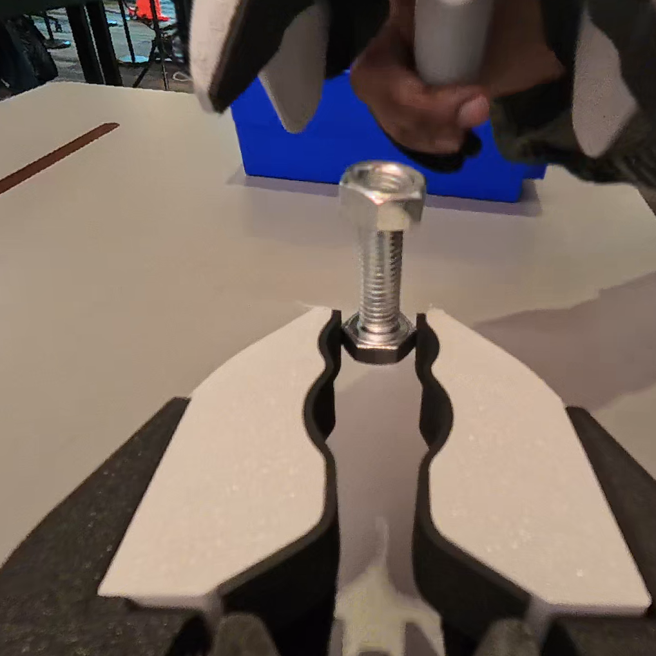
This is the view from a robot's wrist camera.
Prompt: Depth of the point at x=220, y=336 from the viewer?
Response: 12.7 inches or so.

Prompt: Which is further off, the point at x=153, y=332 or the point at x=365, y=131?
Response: The point at x=365, y=131.

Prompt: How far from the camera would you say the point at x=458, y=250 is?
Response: About 16.2 inches from the camera.

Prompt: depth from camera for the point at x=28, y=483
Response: Its depth is about 9.5 inches.

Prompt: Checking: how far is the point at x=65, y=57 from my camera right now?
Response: The depth is 167.4 inches.

